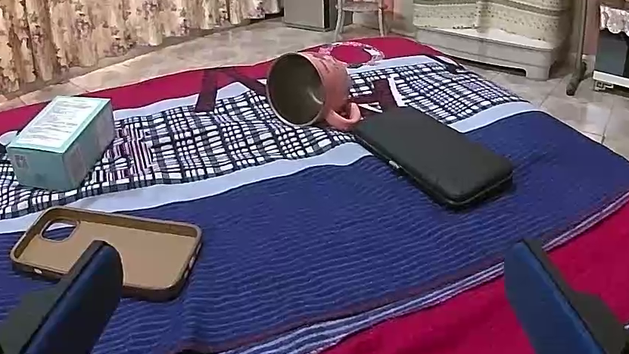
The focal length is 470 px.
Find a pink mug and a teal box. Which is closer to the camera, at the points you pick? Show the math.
Pink mug: at (308, 88), depth ≈ 49.3 cm
Teal box: at (55, 149), depth ≈ 37.7 cm
Comparison: 37.7 < 49.3
Closer: teal box
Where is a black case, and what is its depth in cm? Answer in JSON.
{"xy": [451, 167], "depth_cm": 39.2}
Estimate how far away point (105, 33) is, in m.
2.46
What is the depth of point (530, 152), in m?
0.42
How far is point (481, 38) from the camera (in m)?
2.14
